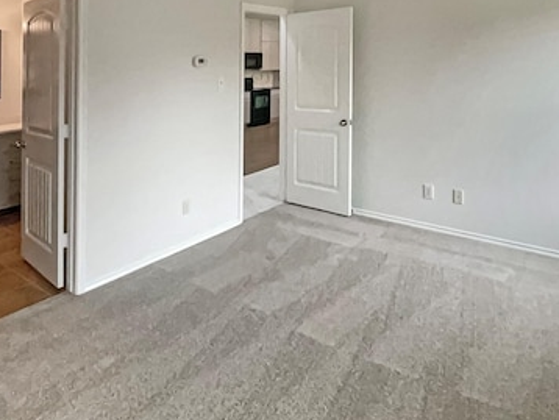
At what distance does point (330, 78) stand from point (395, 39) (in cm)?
72

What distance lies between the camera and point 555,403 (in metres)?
2.39

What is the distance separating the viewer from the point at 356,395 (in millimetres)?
2379

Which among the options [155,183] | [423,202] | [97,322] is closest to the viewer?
[97,322]

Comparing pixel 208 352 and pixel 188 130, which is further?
pixel 188 130

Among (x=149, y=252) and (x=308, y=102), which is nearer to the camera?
(x=149, y=252)

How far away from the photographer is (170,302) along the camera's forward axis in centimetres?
320

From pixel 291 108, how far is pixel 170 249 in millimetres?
2143

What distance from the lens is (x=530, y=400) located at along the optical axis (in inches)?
94.7

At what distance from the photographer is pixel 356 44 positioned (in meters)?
4.77

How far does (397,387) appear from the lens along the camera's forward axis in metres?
2.45

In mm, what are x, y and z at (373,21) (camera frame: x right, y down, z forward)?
(892, -1821, 4609)

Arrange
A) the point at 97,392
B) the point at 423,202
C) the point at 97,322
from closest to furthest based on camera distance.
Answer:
the point at 97,392, the point at 97,322, the point at 423,202

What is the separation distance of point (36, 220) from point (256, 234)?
6.15ft

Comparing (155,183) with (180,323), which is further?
(155,183)

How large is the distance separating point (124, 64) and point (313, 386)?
241 cm

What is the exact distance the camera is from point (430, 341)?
9.40ft

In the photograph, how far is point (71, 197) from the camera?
3.16m

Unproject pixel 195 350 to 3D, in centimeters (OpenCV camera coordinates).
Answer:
(-46, 75, 267)

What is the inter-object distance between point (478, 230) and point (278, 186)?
7.84 ft

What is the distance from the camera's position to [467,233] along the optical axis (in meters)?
4.53

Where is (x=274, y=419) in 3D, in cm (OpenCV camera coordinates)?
(-3, 90, 220)

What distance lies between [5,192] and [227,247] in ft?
8.69
